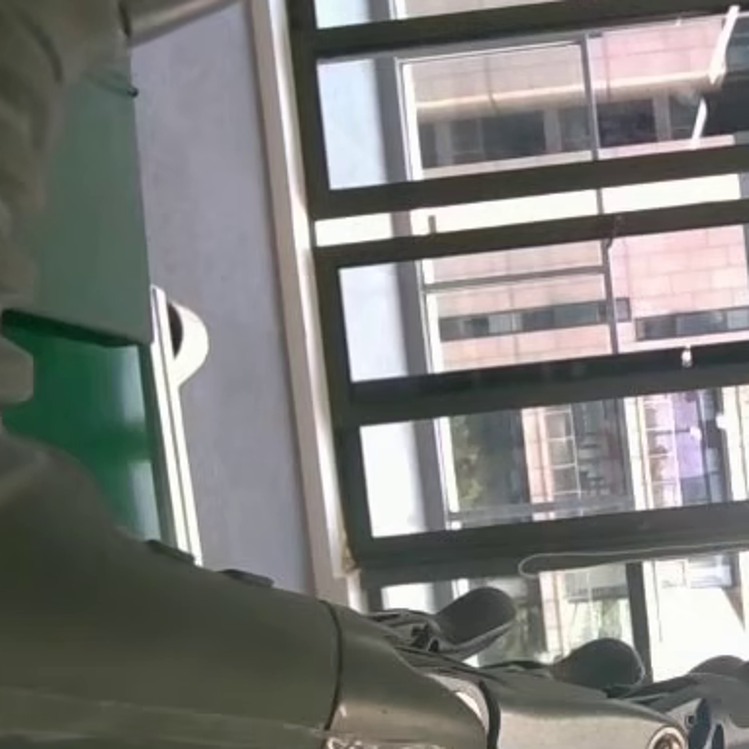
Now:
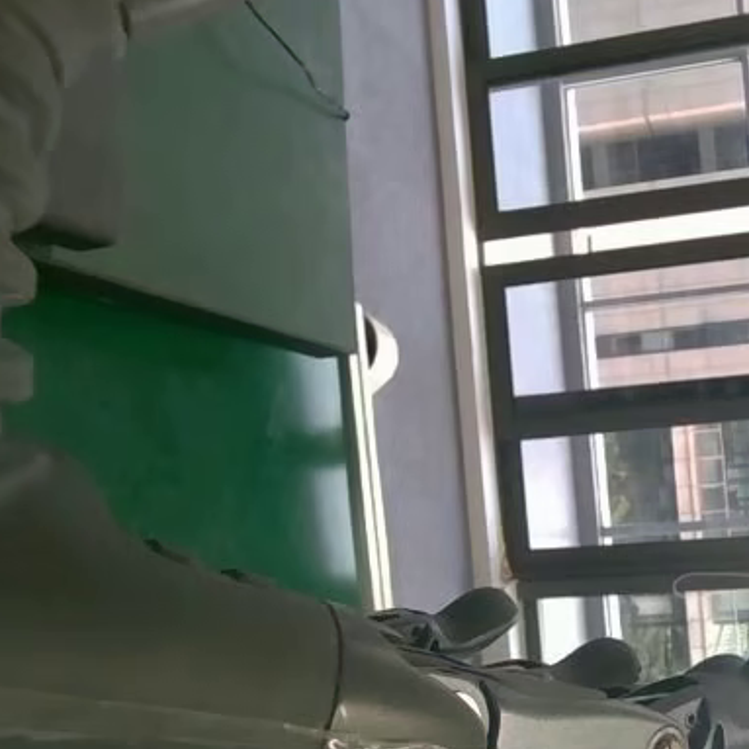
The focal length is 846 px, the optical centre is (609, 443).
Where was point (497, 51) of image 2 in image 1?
[326, 22]
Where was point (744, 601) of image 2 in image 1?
[597, 579]
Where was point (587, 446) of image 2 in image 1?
[432, 431]
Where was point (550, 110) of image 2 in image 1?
[385, 85]
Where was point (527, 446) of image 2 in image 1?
[367, 432]
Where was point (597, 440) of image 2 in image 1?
[443, 425]
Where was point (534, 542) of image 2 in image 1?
[378, 530]
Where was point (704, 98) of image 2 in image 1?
[548, 79]
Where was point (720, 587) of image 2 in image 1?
[569, 566]
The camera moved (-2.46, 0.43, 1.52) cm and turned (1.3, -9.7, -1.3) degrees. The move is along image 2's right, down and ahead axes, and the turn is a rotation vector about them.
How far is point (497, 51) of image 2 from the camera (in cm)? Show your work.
In image 1: (326, 22)
Lens distortion: small
Corrected for the turn = (326, 22) rotated by (-1.3, 9.7, 1.3) degrees = (489, 57)
Shift in x = 489 - 497 = -8 px, too small to triangulate
Depth by eye ≈ 223.8 cm
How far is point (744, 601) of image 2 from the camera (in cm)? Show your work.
In image 1: (597, 579)
Lens distortion: small
Corrected for the turn = (597, 579) rotated by (-1.3, 9.7, 1.3) degrees = (738, 602)
Shift in x = 738 - 744 = -6 px, too small to triangulate
Depth by eye ≈ 210.1 cm
